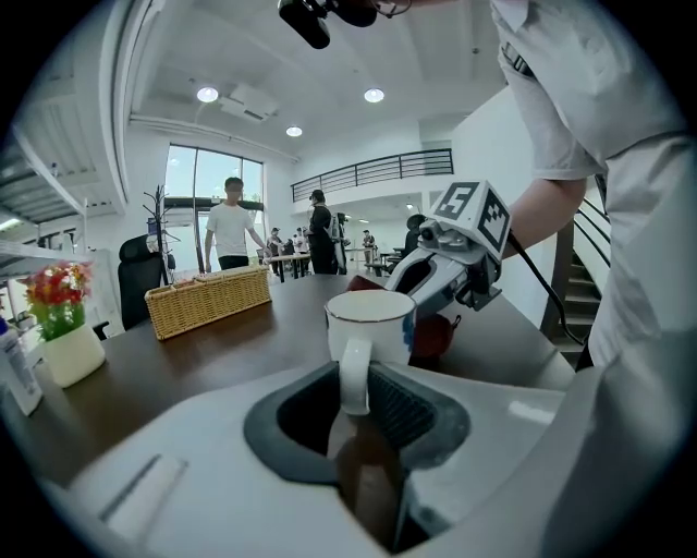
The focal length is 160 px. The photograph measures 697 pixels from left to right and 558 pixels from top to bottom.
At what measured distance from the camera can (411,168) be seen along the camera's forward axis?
3899 mm

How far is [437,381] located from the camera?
0.211ft

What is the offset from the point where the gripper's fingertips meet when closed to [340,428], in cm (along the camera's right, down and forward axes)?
(-1.5, 7.1, -0.2)

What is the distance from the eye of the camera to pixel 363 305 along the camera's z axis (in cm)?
13.8

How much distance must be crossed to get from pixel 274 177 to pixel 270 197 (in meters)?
0.891

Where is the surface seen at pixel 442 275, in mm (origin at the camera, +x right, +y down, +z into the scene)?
(99, -4, 158)

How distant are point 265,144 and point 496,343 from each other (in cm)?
718.2

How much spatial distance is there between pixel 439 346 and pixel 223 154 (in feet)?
22.763

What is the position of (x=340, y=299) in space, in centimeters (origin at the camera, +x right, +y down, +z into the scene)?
(-0.7, 1.7, 13.9)

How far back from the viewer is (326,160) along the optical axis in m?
5.070

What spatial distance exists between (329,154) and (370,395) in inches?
262.64

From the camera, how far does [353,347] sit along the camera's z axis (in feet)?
0.337

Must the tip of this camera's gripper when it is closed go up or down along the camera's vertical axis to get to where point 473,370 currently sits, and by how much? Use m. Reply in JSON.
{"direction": "down", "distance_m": 0.051}

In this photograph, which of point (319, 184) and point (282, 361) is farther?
point (319, 184)

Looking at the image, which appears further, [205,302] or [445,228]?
[205,302]

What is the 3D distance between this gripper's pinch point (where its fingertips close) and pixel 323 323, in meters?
0.208

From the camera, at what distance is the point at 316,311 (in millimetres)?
370

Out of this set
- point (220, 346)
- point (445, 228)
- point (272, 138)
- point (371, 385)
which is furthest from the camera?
point (272, 138)

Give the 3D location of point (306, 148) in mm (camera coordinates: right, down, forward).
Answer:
(-1641, -5124, 5302)

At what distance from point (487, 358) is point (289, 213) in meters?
7.030

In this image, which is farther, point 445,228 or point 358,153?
point 358,153

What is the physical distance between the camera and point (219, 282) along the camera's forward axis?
0.319 m

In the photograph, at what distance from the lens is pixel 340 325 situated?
11.3 centimetres

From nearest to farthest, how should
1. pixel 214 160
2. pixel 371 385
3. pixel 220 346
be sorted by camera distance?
1. pixel 371 385
2. pixel 220 346
3. pixel 214 160

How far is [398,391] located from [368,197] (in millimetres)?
5366

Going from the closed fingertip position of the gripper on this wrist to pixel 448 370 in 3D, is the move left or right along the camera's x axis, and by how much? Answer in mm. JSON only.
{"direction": "right", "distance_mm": 106}

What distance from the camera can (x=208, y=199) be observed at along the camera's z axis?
383.0 cm
